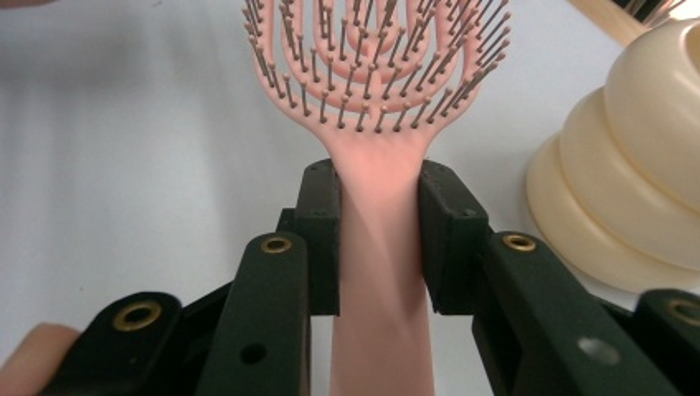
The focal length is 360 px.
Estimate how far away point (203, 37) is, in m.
0.252
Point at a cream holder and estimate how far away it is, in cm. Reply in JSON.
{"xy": [613, 174], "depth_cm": 15.1}
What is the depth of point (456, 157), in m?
0.224
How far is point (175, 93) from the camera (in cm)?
22.1
